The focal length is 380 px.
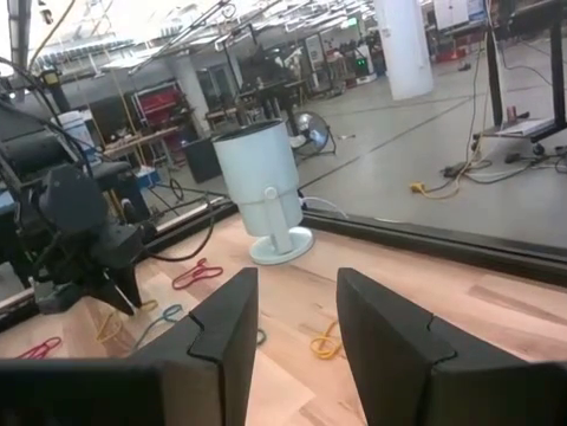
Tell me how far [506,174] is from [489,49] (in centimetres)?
102.8

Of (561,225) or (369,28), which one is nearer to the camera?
(561,225)

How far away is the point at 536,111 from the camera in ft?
11.343

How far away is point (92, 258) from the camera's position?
0.479 metres

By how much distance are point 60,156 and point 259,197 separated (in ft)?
0.857

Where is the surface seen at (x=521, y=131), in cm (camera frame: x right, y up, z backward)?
(185.9, 63.5, -308.4)

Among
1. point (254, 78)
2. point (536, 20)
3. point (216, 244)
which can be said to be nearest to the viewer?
point (216, 244)

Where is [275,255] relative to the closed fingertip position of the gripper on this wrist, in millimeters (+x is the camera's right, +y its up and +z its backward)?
(-17, -43, -459)

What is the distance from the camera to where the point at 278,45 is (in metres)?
4.566

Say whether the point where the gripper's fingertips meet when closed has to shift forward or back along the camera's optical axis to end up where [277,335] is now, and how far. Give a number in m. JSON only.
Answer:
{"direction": "forward", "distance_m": 0.298}

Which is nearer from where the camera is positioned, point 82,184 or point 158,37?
point 82,184

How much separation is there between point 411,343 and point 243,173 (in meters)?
0.467

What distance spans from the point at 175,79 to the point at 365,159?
2370 millimetres

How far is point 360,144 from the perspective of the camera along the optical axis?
443.9 centimetres

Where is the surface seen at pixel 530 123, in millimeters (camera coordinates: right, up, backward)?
(2003, 725, -3198)

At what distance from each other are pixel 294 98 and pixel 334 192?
174.5cm

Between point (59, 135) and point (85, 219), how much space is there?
0.145 metres

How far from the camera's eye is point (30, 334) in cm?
57.6

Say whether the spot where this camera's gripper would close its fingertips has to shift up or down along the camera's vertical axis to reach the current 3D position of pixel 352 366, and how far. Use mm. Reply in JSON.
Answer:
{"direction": "down", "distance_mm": 18}

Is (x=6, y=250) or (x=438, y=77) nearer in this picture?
(x=6, y=250)

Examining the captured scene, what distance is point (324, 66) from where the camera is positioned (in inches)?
185.66

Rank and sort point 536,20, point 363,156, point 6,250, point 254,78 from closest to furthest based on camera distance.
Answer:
1. point 6,250
2. point 536,20
3. point 363,156
4. point 254,78

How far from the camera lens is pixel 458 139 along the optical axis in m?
3.768

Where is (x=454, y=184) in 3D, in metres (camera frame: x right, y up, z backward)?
(1.258, 0.214, -2.899)

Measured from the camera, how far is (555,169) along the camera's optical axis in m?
2.643

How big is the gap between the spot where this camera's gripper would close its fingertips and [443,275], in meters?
0.360

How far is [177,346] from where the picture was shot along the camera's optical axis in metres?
0.061
